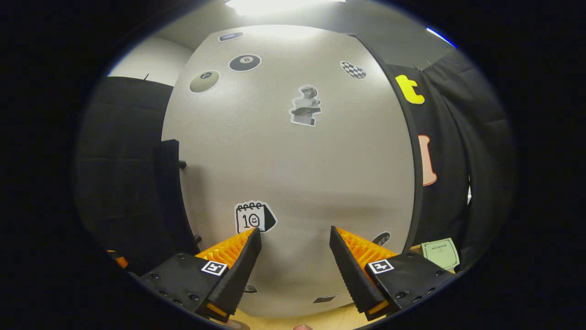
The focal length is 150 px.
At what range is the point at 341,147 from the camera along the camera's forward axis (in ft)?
0.548

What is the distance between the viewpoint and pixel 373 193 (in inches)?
6.76

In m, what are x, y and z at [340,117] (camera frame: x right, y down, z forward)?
(0.059, -0.073, 0.168)

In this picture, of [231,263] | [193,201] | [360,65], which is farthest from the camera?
[360,65]

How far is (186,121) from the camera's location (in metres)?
0.136

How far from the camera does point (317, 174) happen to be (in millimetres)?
160

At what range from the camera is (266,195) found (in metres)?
0.149

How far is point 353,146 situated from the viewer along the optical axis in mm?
170

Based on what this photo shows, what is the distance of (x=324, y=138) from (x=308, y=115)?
0.037 m

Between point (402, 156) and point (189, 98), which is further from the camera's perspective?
point (402, 156)

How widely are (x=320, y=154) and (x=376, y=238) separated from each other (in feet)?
0.544

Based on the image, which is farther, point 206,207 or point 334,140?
point 334,140

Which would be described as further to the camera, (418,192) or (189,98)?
(418,192)

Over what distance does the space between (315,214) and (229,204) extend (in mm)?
96

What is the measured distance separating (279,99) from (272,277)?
25.9 cm

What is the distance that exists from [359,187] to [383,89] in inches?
7.61

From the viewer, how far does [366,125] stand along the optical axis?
0.568ft

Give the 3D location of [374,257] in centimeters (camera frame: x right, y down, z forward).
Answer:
(5.8, 7.3, 7.4)

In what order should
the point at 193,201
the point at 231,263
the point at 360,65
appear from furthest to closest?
the point at 360,65
the point at 193,201
the point at 231,263

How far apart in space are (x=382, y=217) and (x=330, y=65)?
27.3cm

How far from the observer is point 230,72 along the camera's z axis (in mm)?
149

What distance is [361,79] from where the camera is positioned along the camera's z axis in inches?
6.81

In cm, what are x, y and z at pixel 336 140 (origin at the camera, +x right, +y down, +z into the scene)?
(5.1, -3.8, 16.6)
